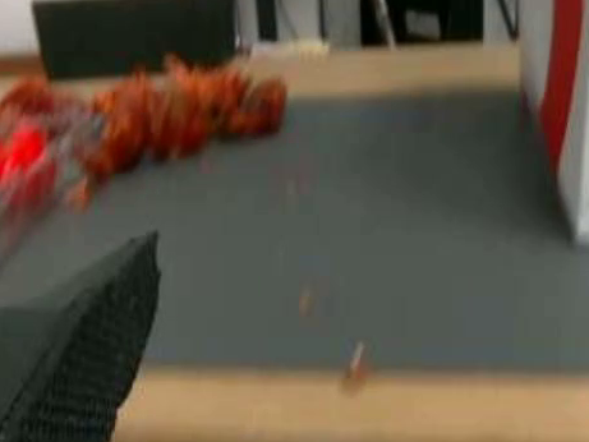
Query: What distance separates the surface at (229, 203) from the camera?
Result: The surface at (229, 203) sits about 40.3 centimeters away.
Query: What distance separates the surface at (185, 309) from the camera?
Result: The surface at (185, 309) sits about 29.6 centimeters away.
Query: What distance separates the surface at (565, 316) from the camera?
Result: The surface at (565, 316) sits about 24.7 centimeters away.
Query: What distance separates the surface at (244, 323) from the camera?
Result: The surface at (244, 323) sits about 28.0 centimeters away.
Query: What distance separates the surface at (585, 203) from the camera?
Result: The surface at (585, 203) sits about 29.2 centimeters away.
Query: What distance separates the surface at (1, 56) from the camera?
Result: The surface at (1, 56) sits about 92.3 centimeters away.
